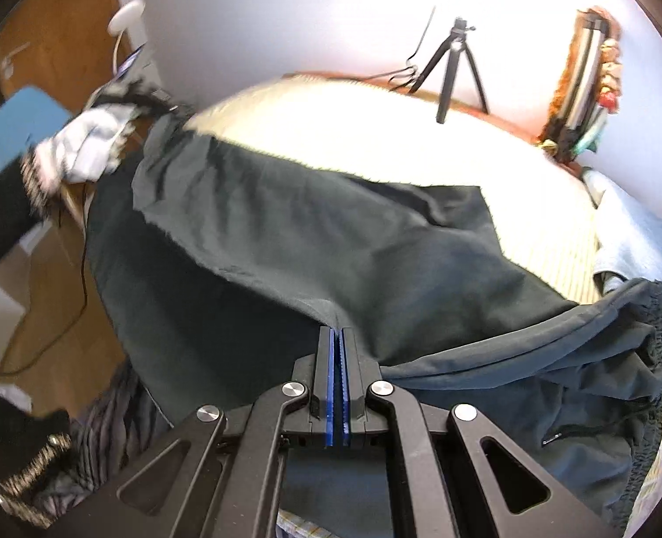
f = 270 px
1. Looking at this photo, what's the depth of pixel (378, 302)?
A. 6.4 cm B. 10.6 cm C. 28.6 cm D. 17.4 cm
D
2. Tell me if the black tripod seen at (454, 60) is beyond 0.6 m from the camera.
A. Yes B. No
B
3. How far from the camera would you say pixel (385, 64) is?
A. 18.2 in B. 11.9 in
A
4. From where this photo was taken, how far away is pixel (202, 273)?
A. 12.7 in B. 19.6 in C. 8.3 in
C
